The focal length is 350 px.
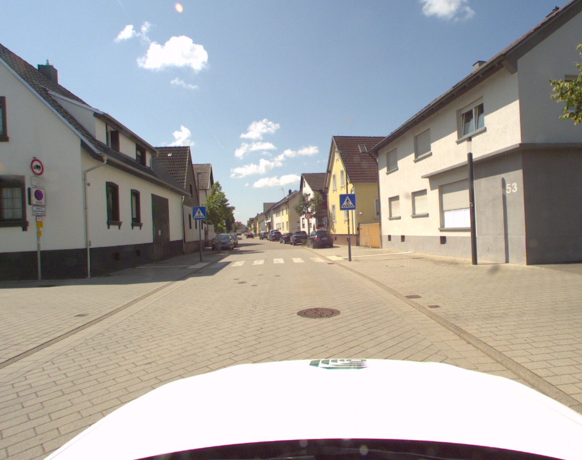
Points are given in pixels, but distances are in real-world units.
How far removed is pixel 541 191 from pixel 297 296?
867cm

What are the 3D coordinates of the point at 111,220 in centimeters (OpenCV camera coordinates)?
(-776, -40, 1653)

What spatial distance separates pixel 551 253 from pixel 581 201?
79.5 inches

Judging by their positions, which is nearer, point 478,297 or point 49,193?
point 478,297

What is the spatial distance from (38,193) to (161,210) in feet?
31.6

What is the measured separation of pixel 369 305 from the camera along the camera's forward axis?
6668 millimetres

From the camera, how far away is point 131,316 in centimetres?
732

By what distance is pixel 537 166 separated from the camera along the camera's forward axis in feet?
33.9

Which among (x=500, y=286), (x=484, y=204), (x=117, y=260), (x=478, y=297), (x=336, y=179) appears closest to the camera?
(x=478, y=297)

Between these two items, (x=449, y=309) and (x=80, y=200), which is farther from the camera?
(x=80, y=200)

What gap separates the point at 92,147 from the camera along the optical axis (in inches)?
536

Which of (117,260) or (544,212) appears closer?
(544,212)

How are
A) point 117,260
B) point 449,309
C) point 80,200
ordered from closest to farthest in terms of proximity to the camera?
point 449,309 < point 80,200 < point 117,260

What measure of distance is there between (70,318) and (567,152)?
14.3m

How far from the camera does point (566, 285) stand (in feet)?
23.1

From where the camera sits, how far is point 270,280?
1070 centimetres

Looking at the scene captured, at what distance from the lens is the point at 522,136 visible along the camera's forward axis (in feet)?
33.8

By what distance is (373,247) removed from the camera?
85.3 feet

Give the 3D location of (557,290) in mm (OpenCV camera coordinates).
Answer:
(5566, 1243, 6645)

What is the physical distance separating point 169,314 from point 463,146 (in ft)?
40.4

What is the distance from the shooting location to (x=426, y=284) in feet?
27.7

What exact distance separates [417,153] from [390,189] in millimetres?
3950

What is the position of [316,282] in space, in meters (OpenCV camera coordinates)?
(0.81, 1.48, 10.04)
